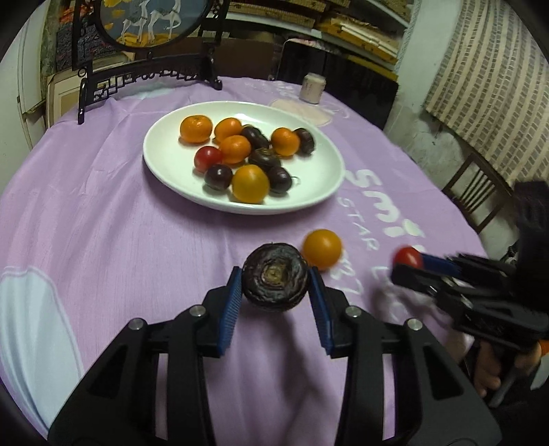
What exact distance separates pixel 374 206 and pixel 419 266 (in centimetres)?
14.7

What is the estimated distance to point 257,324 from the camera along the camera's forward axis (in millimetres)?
138

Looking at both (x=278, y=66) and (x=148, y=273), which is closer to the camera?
(x=148, y=273)

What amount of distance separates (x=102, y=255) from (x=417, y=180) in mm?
527

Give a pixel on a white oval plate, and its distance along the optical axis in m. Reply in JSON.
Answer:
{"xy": [171, 164], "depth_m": 0.217}

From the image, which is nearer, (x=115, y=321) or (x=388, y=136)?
(x=115, y=321)

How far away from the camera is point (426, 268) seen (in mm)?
142

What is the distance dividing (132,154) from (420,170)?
0.579 metres

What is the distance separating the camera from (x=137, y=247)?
0.150m

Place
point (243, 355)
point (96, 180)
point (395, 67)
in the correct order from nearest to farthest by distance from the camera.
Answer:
point (243, 355) → point (96, 180) → point (395, 67)

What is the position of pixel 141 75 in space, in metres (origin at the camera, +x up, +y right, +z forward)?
(0.359, -0.334, 0.360)

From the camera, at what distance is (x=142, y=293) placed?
128 mm

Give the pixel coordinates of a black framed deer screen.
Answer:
(150, 31)

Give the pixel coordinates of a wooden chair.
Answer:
(473, 191)

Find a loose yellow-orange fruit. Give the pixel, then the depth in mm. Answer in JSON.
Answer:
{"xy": [322, 248], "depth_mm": 166}

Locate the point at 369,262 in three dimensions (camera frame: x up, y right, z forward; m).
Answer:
(-0.047, 0.100, 0.204)

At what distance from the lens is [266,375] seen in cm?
11.2

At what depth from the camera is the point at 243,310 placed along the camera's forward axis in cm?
14.3

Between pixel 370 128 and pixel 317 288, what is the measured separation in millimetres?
555

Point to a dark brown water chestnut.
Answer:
[274,276]

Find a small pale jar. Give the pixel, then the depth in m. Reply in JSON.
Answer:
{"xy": [312, 87], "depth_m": 0.523}

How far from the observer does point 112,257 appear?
135mm

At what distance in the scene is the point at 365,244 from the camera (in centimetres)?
22.0
